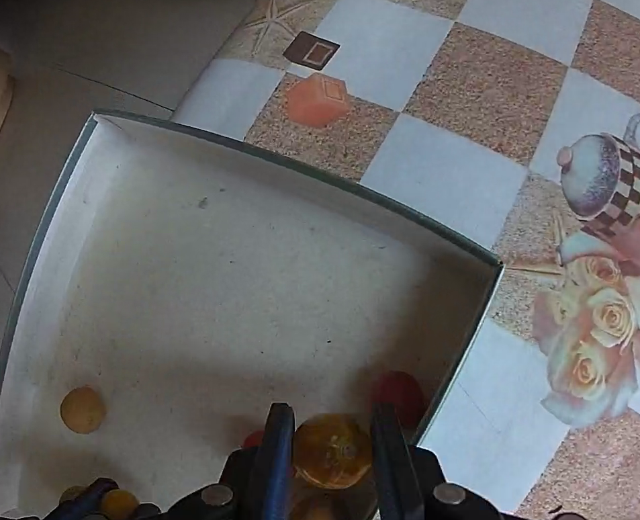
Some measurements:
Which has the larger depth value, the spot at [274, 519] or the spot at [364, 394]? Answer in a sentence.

As for the spot at [274, 519] and the spot at [364, 394], the farther away is the spot at [364, 394].

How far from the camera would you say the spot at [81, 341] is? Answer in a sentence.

The distance between the lens and the spot at [81, 341] is 204 millimeters.

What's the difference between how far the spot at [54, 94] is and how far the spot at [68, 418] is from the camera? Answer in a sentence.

The camera's distance to the spot at [54, 94] is greater than its distance to the spot at [68, 418] by 1119 millimeters.

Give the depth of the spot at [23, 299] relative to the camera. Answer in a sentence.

Judging by eye, the spot at [23, 299] is 189 millimeters from the camera.

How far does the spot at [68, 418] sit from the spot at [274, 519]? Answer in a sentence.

distance from the spot at [274, 519] to the spot at [68, 418] is roughly 159 millimeters

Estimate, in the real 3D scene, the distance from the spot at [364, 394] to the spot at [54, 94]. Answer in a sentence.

The straight-line distance between the spot at [364, 394] and the spot at [54, 94] is 1716 millimeters.

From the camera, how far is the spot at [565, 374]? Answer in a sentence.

Looking through the camera, the spot at [565, 374] is about 136 millimeters away.

